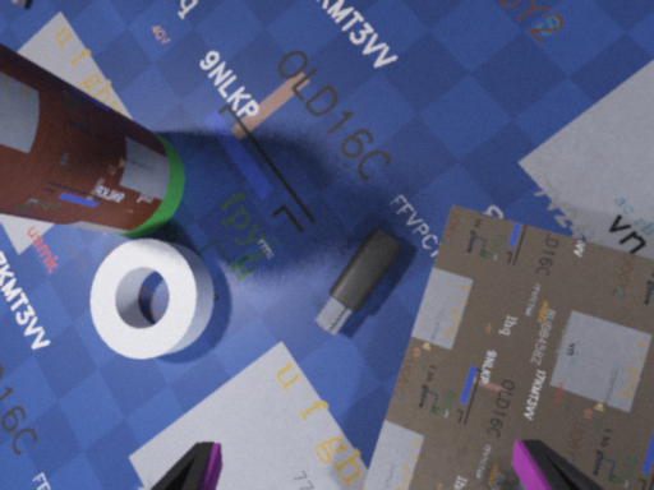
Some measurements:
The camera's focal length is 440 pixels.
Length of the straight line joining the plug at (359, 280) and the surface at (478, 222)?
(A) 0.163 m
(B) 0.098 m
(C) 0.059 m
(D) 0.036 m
(C)
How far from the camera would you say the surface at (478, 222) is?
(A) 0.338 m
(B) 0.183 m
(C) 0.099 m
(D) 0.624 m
(B)
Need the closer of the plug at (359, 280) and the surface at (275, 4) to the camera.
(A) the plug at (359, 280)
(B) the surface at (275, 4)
(A)
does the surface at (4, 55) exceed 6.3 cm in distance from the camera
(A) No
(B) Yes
(B)
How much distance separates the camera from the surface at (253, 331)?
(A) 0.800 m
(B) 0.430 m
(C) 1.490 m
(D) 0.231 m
(D)
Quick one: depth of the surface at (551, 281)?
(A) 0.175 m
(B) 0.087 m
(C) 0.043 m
(A)
